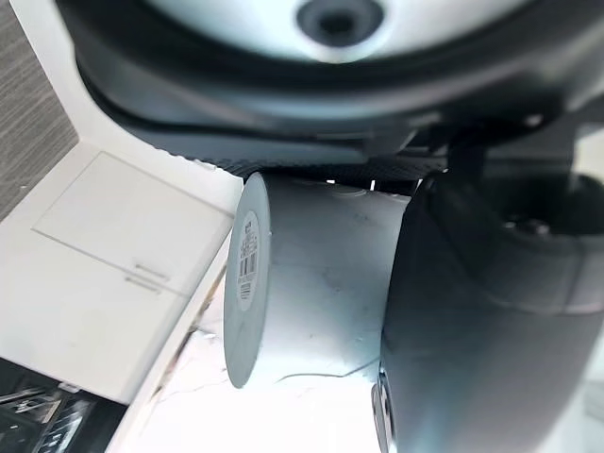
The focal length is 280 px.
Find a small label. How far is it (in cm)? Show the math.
Pixel: (248, 256)
Edges: (245, 310), (251, 212)
Apparent size = √((251 − 245)² + (310 − 212)²) = 98 px
Actual size ≈ 2.8 cm
Depth = focal length × actual size ÷ apparent size = 280 × 2.8 ÷ 98 = 8.0 cm
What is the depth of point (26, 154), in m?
1.063
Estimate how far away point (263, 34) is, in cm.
4.3
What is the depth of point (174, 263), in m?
1.213
